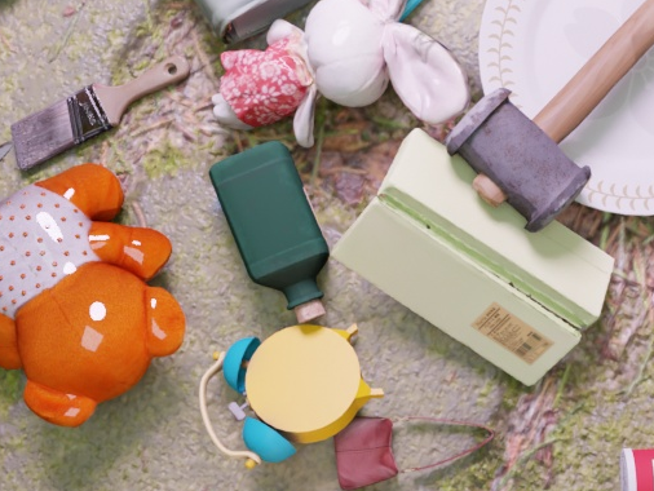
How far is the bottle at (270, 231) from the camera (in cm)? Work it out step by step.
Opposite edges: (243, 150), (313, 322)
Actual span parallel to the image plane ≈ 13.8 cm
Span in pixels = √((313 - 243)² + (322 - 150)²) = 186 px
Focal length ≈ 1190 px
Distance = focal length · actual span / span in pixels = 1190 · 13.8 / 186 = 88.3 cm
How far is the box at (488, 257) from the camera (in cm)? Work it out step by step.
Opposite edges: (381, 181), (595, 321)
Actual span parallel to the image plane ≈ 18.7 cm
Span in pixels = √((595 - 381)² + (321 - 181)²) = 256 px
Distance = focal length · actual span / span in pixels = 1190 · 18.7 / 256 = 86.9 cm
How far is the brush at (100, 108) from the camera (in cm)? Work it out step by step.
Opposite edges: (13, 150), (189, 63)
Actual span parallel to the image plane ≈ 15.2 cm
Span in pixels = √((189 - 13)² + (150 - 63)²) = 196 px
Distance = focal length · actual span / span in pixels = 1190 · 15.2 / 196 = 92.3 cm
